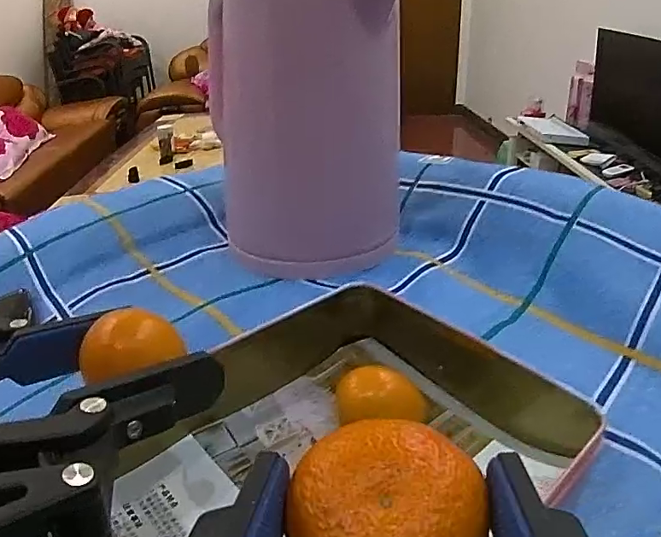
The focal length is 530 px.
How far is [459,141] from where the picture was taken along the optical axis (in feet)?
11.70

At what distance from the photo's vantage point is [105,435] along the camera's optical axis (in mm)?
113

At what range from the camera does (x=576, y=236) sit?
346 millimetres

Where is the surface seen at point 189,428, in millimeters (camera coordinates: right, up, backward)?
(-69, -75, -239)

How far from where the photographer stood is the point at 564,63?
2482 millimetres

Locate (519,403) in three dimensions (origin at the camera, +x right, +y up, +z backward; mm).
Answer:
(85, -60, -219)

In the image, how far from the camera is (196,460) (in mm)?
226

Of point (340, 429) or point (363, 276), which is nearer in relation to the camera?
point (340, 429)

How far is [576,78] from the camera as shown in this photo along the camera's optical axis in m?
2.16

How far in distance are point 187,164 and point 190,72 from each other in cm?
233.8

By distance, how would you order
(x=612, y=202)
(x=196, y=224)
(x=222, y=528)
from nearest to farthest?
1. (x=222, y=528)
2. (x=612, y=202)
3. (x=196, y=224)

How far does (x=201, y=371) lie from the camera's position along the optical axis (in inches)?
5.90

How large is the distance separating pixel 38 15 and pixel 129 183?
3.18 meters

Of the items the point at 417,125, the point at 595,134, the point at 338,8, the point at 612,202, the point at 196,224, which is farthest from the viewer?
the point at 417,125

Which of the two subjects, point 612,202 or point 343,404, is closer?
point 343,404

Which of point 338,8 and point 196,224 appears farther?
point 196,224

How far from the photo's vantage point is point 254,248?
38.6 centimetres

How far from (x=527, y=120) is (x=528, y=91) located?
0.91 meters

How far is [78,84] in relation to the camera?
3512 millimetres

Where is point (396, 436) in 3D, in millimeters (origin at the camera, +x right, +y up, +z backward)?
(14, -36, -109)

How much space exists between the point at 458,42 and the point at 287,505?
15.032 feet

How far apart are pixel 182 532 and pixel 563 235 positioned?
0.31 m

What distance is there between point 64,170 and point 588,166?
2.38 m
